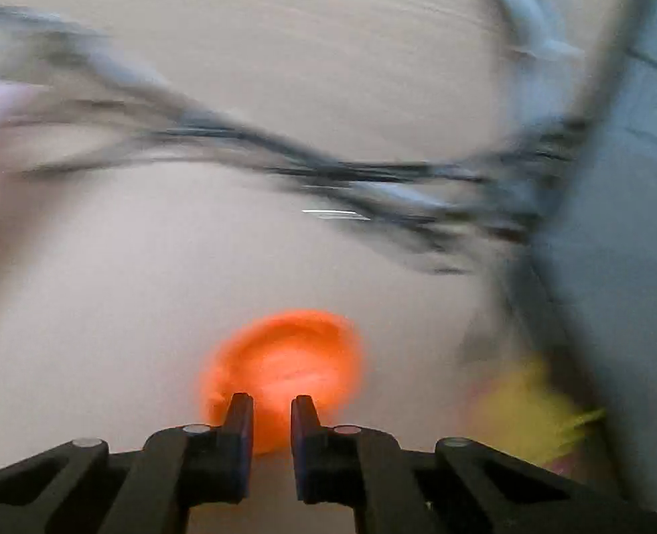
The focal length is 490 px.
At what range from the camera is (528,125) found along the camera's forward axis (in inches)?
11.69

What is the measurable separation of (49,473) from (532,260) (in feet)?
0.82

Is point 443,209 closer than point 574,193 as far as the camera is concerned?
No

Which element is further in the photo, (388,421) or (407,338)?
(407,338)

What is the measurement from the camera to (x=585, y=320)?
8.03 inches

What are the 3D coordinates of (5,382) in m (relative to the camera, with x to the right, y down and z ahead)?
(-0.122, 0.044, 0.160)

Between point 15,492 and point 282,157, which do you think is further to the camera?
point 282,157

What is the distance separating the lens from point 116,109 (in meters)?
0.32

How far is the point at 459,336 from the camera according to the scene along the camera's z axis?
0.27 metres

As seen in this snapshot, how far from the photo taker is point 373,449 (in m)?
0.09

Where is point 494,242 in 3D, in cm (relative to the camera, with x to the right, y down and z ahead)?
(10.8, -1.6, 31.5)

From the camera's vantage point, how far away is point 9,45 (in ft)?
0.92

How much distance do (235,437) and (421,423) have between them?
13.7cm

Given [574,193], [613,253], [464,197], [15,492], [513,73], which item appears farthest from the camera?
[464,197]

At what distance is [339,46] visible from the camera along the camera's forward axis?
30.1 centimetres

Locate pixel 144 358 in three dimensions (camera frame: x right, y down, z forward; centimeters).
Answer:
(-7.4, 3.7, 19.3)

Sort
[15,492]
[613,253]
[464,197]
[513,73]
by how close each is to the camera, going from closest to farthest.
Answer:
[15,492], [613,253], [513,73], [464,197]

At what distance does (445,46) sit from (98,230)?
0.786 ft

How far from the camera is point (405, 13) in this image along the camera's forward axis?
0.29 metres

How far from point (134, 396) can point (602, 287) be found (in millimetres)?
200

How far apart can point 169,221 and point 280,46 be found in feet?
0.44

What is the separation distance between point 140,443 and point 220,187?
19.1 cm

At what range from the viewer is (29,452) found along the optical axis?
0.14 m
